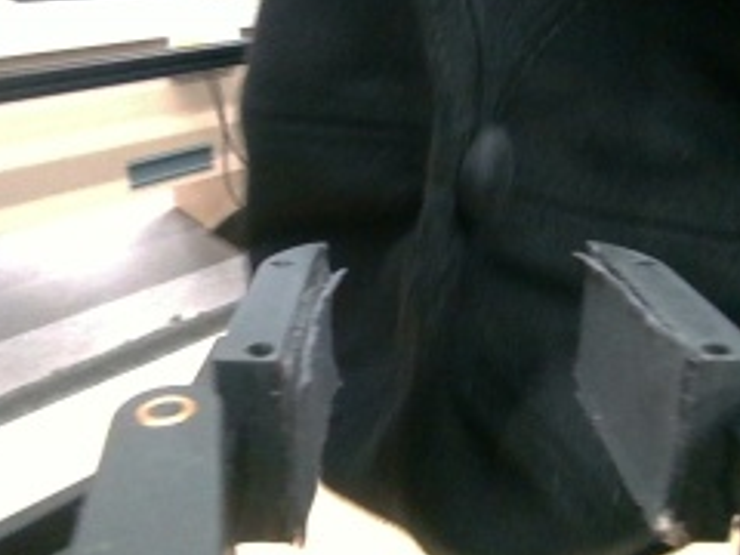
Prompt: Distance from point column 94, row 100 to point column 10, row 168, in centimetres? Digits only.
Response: 21

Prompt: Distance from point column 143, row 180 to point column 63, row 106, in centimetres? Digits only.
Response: 27

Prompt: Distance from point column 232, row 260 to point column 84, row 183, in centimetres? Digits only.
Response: 52

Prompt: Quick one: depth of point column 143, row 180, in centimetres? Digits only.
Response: 156

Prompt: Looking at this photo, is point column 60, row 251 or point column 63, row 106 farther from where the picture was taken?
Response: point column 60, row 251

